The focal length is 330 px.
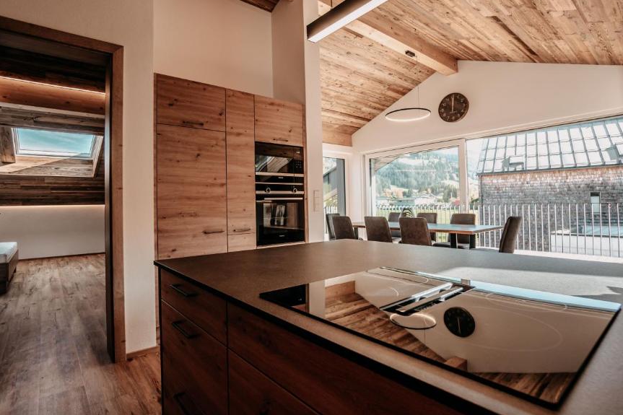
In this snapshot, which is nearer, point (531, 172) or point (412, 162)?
point (531, 172)

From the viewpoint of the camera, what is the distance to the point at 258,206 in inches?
127

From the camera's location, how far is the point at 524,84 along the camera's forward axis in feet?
15.7

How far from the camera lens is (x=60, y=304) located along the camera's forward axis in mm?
3546

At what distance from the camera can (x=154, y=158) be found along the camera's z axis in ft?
8.35

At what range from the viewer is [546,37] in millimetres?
3772

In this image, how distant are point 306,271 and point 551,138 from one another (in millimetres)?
5138

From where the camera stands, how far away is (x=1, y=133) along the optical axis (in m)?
4.87

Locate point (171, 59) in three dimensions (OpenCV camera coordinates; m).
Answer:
(-1.45, -1.52, 3.27)

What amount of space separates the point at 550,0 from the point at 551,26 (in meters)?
0.62

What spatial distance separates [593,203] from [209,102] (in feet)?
16.2

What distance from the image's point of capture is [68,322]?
3032 mm

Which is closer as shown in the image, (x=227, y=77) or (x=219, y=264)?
(x=219, y=264)

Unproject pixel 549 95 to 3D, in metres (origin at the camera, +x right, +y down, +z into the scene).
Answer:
(3.13, -1.49, 4.60)

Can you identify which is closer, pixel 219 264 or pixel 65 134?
pixel 219 264

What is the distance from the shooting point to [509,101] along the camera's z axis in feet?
16.2

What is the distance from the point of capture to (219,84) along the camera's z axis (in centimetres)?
360

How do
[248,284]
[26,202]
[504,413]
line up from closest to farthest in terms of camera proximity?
1. [504,413]
2. [248,284]
3. [26,202]

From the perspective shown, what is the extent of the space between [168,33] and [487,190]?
4.94 m

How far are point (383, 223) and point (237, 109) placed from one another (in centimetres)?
204

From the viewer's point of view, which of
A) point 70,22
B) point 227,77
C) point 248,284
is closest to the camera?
point 248,284

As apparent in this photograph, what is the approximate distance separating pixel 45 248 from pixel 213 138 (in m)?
6.10

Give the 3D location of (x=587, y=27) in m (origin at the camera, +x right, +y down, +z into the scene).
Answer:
(2.59, -1.71, 3.30)
